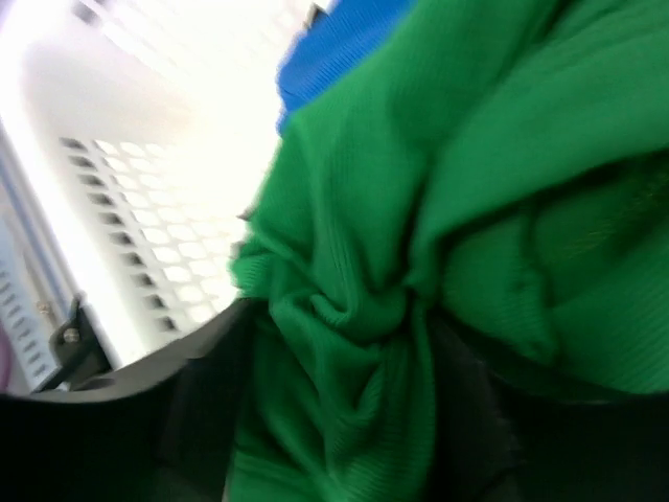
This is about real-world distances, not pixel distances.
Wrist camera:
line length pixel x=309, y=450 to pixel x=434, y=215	74 millimeters
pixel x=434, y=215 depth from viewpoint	93 millimeters
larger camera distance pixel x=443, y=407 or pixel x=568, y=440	pixel x=443, y=407
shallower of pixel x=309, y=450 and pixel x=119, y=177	pixel x=309, y=450
